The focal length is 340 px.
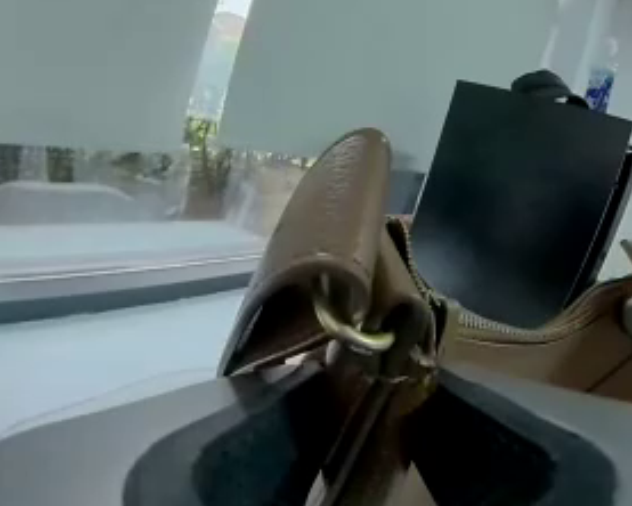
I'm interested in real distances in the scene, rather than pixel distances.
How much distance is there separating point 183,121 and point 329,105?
32.6 cm

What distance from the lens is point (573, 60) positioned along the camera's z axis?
1.348 metres

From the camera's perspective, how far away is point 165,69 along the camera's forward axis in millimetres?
518

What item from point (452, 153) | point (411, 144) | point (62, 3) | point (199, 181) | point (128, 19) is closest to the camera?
point (62, 3)

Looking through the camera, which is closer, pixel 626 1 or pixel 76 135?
pixel 76 135

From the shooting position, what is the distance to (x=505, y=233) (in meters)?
0.587

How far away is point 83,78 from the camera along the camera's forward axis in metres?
0.446

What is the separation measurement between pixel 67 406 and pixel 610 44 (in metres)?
1.296

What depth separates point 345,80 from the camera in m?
0.726

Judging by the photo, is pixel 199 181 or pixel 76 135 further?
pixel 199 181

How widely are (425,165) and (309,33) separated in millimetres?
663

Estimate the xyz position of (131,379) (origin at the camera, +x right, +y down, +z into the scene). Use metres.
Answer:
(-0.331, 0.233, 0.590)

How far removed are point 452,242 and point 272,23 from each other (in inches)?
21.98

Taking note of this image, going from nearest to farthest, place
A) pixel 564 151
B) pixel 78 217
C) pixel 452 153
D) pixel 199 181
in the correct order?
pixel 564 151
pixel 452 153
pixel 78 217
pixel 199 181

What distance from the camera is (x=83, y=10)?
1.270ft

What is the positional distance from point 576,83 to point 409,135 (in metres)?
1.304

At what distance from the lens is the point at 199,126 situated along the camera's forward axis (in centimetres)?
62.1

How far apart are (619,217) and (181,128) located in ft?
3.443

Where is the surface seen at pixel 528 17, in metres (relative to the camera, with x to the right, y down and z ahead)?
(0.942, -1.042, 1.132)

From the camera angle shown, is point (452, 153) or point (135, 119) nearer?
point (135, 119)

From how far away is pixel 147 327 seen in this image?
2.345 feet

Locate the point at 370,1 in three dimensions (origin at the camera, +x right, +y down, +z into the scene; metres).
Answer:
(0.113, -0.572, 0.646)

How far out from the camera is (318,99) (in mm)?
704
